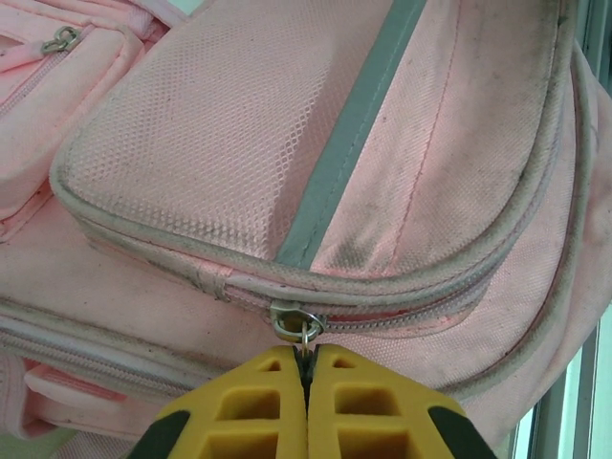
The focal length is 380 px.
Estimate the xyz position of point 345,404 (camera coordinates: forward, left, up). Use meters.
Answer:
(0.073, -0.008, -0.034)

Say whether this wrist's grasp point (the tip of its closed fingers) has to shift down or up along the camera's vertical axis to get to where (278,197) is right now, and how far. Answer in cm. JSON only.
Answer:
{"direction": "up", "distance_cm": 4.3}

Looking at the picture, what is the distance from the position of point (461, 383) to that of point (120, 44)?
7.81 inches

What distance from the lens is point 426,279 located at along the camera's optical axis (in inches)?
3.72

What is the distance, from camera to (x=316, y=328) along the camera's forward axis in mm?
94

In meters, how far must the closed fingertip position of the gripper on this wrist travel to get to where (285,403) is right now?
0.028

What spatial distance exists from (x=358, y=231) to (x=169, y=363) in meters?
0.064

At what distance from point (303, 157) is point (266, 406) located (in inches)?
2.65

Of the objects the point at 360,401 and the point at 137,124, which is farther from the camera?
the point at 137,124

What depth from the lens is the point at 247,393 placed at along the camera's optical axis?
7.2cm

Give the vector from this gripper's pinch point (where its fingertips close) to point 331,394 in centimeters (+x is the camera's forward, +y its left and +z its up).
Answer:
(-2.5, -0.3, 0.4)

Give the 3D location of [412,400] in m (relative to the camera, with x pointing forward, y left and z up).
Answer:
(0.065, -0.019, -0.030)

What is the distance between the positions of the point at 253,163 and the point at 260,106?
2.3 cm

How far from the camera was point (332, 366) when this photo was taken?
8.0 centimetres

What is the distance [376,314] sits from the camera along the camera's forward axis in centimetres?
9.8

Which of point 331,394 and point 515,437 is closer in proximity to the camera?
point 331,394

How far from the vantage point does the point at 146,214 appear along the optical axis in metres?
0.097

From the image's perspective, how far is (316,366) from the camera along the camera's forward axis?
0.078 m

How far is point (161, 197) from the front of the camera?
10.0 cm

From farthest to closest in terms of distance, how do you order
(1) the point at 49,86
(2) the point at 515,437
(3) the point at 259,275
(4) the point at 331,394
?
(2) the point at 515,437 > (1) the point at 49,86 > (3) the point at 259,275 > (4) the point at 331,394

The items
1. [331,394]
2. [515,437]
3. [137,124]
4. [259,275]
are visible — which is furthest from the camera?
[515,437]

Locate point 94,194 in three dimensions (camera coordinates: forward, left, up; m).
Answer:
(0.099, 0.056, 0.009)

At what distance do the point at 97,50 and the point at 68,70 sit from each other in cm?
1.6

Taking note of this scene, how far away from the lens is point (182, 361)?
4.19 inches

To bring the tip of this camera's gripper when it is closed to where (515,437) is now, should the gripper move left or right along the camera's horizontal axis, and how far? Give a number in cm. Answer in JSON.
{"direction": "right", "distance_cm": 11.9}

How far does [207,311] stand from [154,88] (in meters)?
0.073

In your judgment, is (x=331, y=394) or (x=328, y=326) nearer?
(x=331, y=394)
